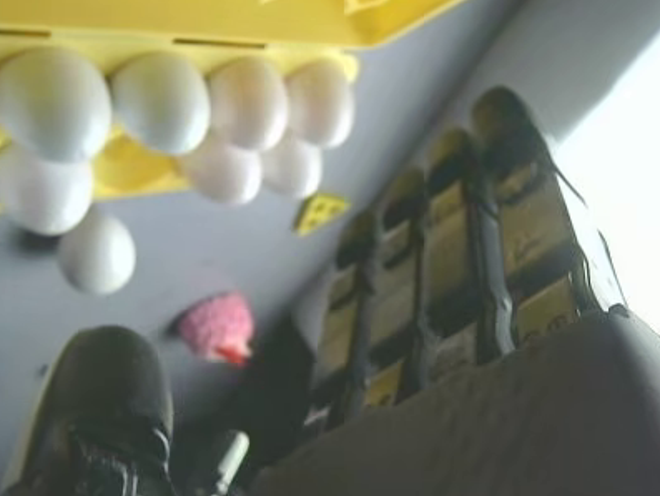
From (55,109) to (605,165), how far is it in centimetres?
31.5

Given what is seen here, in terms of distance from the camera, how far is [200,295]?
18.49 inches

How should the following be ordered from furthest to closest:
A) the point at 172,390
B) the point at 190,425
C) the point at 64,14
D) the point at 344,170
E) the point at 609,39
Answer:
the point at 190,425 > the point at 172,390 > the point at 344,170 > the point at 609,39 > the point at 64,14

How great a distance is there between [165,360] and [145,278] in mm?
175

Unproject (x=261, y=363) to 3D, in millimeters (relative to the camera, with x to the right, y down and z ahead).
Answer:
(-93, 158, 730)

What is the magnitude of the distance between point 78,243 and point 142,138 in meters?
0.102

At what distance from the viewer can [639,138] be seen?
13.04 inches

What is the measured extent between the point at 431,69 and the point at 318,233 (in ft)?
0.591

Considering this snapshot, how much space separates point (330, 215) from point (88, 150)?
273 millimetres

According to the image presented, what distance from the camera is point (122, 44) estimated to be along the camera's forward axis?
206 millimetres

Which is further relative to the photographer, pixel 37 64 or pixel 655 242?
pixel 655 242

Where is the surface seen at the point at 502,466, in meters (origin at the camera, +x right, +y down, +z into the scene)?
(0.020, 0.026, 0.061)

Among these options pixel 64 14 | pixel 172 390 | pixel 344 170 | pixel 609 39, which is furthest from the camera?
pixel 172 390

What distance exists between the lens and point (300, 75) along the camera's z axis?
0.876 feet

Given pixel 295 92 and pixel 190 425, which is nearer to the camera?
pixel 295 92

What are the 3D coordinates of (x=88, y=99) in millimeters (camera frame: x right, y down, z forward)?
(-83, -51, 195)

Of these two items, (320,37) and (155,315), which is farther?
(155,315)

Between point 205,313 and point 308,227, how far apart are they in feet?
0.394

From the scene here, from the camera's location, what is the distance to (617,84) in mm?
333

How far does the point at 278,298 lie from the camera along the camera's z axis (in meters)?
0.587

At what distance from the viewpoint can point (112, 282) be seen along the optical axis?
1.008ft

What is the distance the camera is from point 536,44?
0.369 meters

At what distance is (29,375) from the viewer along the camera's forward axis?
42.1 centimetres
